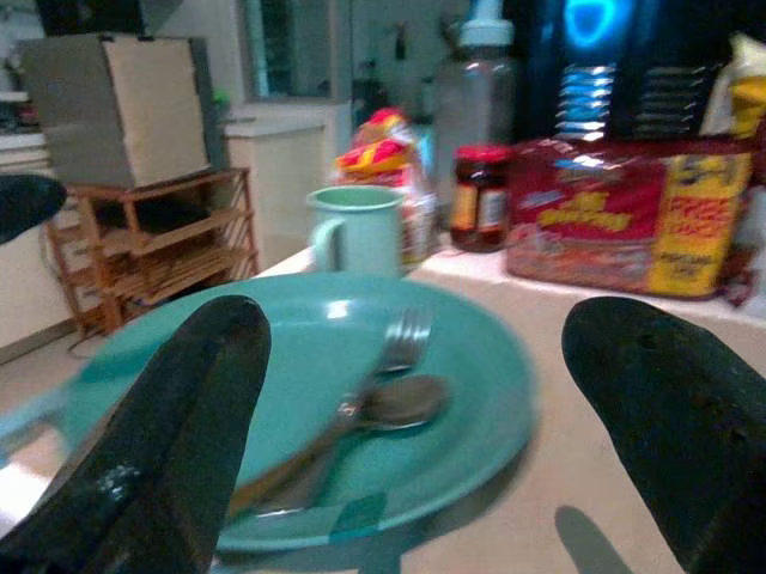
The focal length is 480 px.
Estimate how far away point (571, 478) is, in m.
0.218
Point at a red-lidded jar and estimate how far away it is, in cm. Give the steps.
Pixel: (476, 226)
Edges: (477, 252), (484, 144)
Apparent size = sqrt((484 - 477)^2 + (252 - 144)^2) = 108 px
Physical size: about 10.9 cm
Depth = focal length * physical size / apparent size = 480 * 10.9 / 108 = 48.4 cm
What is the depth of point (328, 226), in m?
0.369
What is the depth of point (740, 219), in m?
0.367
